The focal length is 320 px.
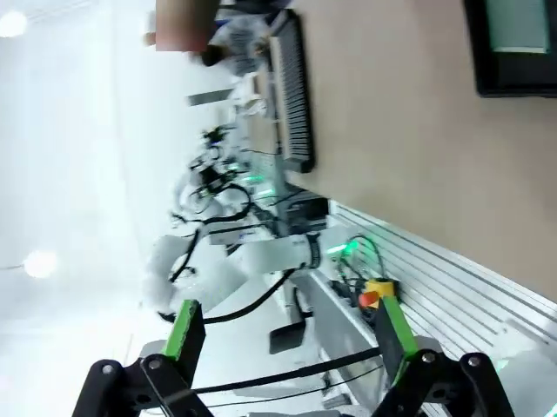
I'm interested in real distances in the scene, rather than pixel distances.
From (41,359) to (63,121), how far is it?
3.715 meters

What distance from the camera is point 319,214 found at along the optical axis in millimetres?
2640

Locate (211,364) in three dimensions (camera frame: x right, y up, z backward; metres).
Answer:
(-0.798, -1.769, -3.373)

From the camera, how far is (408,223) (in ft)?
1.642

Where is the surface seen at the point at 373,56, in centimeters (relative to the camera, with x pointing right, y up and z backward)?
(17.0, 28.6, -49.8)

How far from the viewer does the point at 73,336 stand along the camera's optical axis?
11.909 feet

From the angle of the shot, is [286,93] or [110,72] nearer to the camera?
[286,93]

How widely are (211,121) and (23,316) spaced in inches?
185.14

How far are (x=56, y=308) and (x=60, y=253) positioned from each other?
1.065m

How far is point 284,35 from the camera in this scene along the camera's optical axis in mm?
849

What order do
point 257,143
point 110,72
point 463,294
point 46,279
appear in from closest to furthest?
point 463,294
point 257,143
point 110,72
point 46,279

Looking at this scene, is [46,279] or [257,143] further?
[46,279]

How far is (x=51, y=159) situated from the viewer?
4.285 m

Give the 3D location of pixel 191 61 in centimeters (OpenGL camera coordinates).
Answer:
(-142.3, 249.2, -449.9)

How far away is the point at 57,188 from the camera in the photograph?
14.600 feet

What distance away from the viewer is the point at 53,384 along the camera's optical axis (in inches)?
104.96

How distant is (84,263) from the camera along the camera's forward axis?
497.1 centimetres

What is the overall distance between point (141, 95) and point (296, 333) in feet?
13.847

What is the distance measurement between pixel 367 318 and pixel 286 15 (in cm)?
96.6

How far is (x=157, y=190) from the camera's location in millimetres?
5014

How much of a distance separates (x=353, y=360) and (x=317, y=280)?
62.8 centimetres

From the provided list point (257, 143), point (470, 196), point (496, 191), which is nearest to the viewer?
point (496, 191)

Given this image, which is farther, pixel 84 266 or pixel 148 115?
pixel 84 266
